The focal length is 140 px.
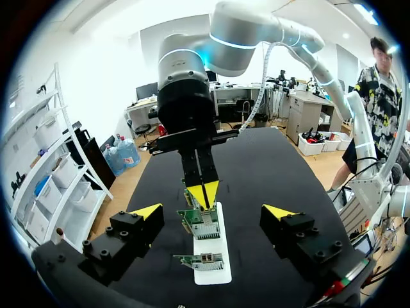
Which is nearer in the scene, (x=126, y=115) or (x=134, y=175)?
(x=134, y=175)

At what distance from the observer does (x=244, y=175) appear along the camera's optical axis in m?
0.457

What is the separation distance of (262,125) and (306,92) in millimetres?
1207

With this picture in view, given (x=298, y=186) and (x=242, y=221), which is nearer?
(x=242, y=221)

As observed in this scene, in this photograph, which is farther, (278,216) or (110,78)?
(110,78)

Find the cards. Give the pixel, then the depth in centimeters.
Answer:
(203, 225), 22.2 centimeters

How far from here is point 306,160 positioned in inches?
59.55

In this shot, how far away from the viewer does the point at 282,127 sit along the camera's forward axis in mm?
2377

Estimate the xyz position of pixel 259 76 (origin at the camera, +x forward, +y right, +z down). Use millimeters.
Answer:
(2458, 1053, -1762)

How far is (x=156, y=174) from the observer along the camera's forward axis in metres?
0.508

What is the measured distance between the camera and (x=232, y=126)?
2584mm

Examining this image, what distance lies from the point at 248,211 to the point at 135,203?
0.368 m

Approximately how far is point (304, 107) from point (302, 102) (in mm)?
66

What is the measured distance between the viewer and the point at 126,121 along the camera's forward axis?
235.1 cm

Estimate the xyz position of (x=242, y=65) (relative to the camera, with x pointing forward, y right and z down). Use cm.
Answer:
(21.5, 6.1, -18.0)

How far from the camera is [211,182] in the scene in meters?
0.183

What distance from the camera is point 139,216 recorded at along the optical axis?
72 millimetres

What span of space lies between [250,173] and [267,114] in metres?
2.481
